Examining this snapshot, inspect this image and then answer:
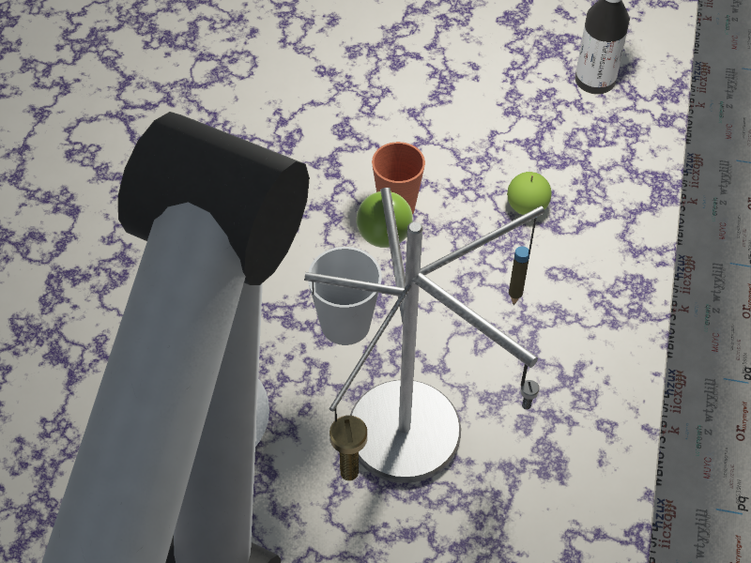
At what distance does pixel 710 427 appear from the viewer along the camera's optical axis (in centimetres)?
243.7

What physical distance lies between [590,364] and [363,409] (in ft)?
1.01

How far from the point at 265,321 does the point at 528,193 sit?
0.40 m

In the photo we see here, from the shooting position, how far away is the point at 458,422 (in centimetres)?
166.3

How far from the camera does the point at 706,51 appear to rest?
2985 millimetres

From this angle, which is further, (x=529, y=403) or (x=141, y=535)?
(x=529, y=403)

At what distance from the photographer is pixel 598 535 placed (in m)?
1.59

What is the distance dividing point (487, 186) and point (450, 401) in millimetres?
367

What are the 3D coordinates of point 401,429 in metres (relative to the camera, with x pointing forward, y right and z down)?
(1.649, 0.032, 0.184)

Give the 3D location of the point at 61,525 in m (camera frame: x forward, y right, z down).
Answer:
(0.877, -0.208, 0.162)

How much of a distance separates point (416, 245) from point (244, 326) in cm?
28.0

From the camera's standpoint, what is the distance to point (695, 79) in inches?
115.58

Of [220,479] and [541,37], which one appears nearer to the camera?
[220,479]

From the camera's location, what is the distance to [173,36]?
6.776 ft

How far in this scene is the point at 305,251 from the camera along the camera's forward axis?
1.83 metres

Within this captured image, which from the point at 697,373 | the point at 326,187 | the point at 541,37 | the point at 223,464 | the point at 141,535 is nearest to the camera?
the point at 141,535

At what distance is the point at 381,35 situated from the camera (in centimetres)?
207.0
